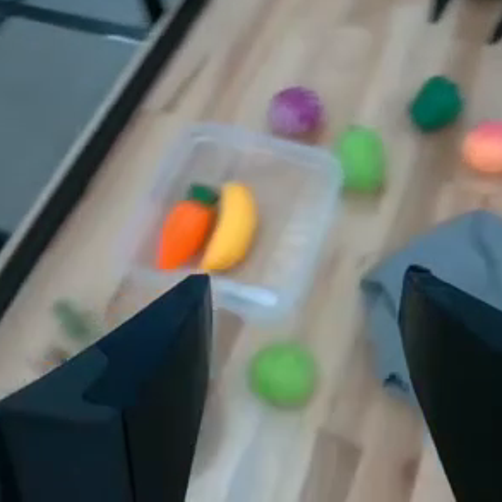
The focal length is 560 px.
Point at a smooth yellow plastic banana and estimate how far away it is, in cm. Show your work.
Location: (235, 227)
Endpoints: (221, 270), (245, 186)
Span in the image = sqrt((245 - 221)**2 + (270 - 186)**2) = 87 px
Actual span ~ 8.4 cm
Depth = focal length * actual span / span in the image = 560 * 8.4 / 87 = 54.1 cm
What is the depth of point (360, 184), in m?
0.53
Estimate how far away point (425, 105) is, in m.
0.56
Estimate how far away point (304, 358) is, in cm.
44.9
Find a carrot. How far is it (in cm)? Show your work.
Location: (189, 220)
Endpoints: (165, 269), (206, 186)
Span in the image = sqrt((206 - 165)**2 + (269 - 186)**2) = 93 px
Actual span ~ 8.8 cm
Depth = focal length * actual span / span in the image = 560 * 8.8 / 93 = 53.0 cm
